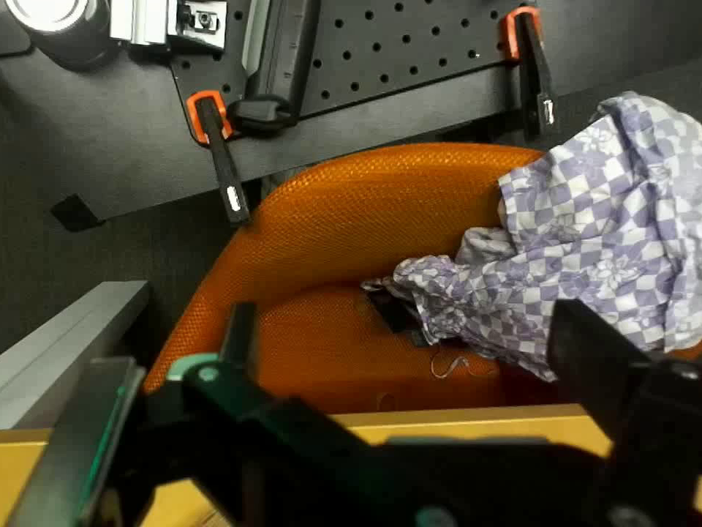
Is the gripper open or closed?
The gripper looks open, with its two dark fingers spread well apart.

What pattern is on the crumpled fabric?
It has a purple and white checkered pattern with some floral shapes.

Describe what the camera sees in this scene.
The camera looks down at an orange mesh chair with a crumpled piece of purple and white fabric draped over its right side. Above it is a dark tabletop holding a black board with rows of holes, with two black and orange clamps at its edge. Dark gripper parts and a yellow surface are visible along the bottom.

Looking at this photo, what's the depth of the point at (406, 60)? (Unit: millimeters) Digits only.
459

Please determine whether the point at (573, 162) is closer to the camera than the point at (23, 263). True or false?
True

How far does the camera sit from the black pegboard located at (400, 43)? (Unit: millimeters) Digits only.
455

